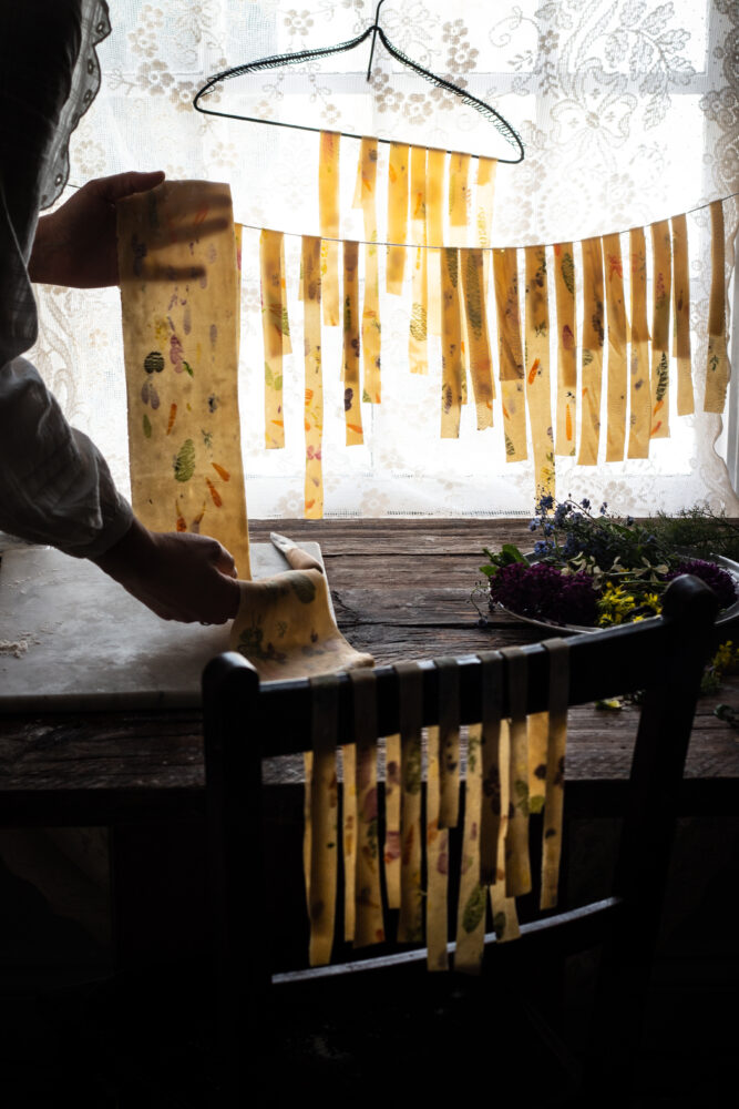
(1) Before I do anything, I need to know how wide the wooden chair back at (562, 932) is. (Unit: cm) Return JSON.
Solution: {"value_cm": 38.5}
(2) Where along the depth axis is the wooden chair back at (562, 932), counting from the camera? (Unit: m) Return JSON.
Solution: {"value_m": 1.248}
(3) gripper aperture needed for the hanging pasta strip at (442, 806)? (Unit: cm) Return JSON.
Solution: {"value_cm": 2.5}
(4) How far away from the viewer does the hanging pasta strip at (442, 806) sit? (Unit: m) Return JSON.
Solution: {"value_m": 1.176}
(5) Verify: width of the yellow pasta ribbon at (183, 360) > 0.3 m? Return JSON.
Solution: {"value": false}
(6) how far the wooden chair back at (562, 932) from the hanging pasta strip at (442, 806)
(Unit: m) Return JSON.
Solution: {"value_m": 0.177}
